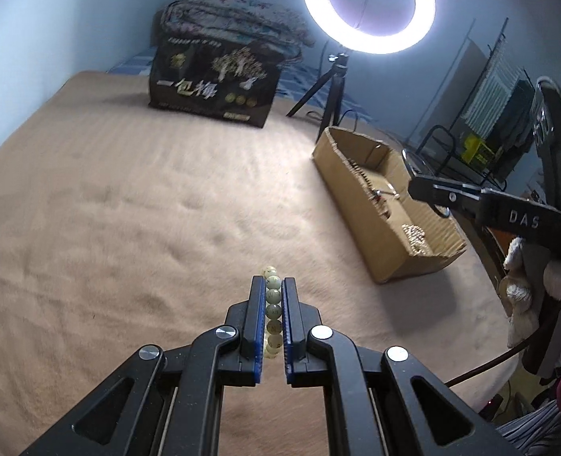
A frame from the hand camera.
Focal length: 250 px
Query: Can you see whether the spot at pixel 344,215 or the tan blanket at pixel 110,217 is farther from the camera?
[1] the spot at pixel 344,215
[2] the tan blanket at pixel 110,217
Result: [1] the spot at pixel 344,215
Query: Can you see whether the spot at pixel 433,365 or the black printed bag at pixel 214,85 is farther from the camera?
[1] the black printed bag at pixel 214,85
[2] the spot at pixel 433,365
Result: [1] the black printed bag at pixel 214,85
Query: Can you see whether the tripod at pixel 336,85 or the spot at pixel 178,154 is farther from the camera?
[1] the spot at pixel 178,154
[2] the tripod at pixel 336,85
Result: [2] the tripod at pixel 336,85
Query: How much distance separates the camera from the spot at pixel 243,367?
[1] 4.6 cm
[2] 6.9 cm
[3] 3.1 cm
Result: [2] 6.9 cm
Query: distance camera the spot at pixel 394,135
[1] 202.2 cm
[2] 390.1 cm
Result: [1] 202.2 cm
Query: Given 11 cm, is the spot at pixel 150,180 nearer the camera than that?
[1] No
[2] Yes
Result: [1] No
